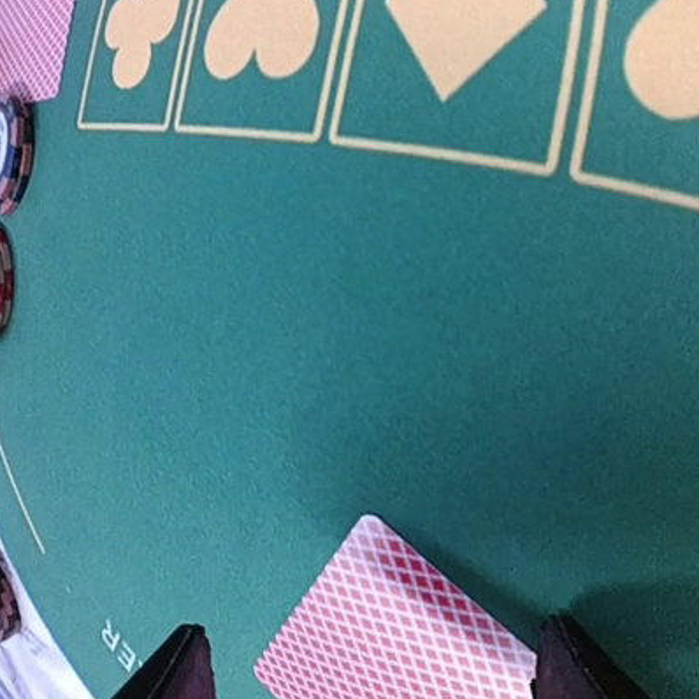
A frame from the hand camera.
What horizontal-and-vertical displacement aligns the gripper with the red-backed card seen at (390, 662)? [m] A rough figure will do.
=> That's 0.00 m right and 0.02 m down.
